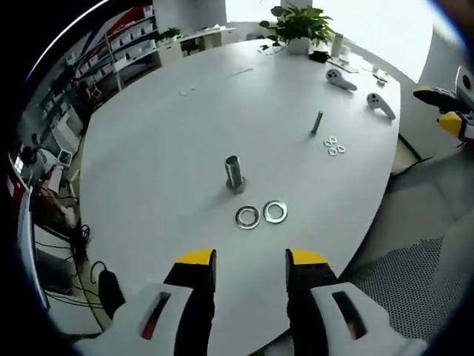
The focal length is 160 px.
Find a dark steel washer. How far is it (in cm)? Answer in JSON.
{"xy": [247, 208], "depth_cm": 22.8}
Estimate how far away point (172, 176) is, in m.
0.260
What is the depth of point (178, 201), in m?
0.235
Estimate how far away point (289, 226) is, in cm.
21.2
